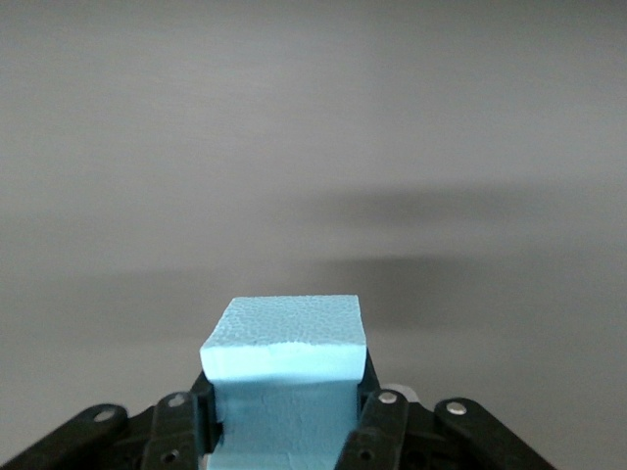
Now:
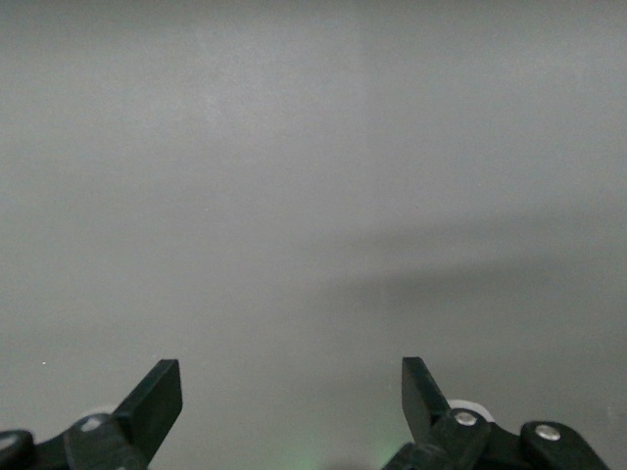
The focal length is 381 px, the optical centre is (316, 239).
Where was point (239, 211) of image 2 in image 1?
[153, 314]
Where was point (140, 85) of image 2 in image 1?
out of view
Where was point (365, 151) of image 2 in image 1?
[357, 245]
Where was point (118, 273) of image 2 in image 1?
out of view
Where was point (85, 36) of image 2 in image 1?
out of view
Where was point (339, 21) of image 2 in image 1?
[330, 32]
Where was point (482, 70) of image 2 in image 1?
[558, 137]
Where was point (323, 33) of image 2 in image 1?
[302, 51]
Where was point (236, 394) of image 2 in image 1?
out of view
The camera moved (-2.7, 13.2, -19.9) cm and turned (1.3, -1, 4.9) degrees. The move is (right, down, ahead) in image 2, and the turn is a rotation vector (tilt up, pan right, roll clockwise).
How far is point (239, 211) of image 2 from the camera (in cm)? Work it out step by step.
In image 1: (153, 314)
Lens distortion: small
Without the rotation = (153, 314) rotated by (-1.3, 1, -4.9) degrees = (167, 336)
Parallax in y = 336 - 211 = 125 px
Pixels from centre = 336 - 239 = 97 px
Depth = (focal length · move down - pixels from centre · move ahead) / parallax = (381 · 13.2 - 97 · (-19.9)) / 125 = (5029.2 - (-1930.3)) / 125 = 6959.5 / 125 = 55.7 cm
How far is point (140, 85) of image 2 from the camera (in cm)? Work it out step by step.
In image 1: out of view, so can't triangulate
Depth by eye ≈ 51.4 cm
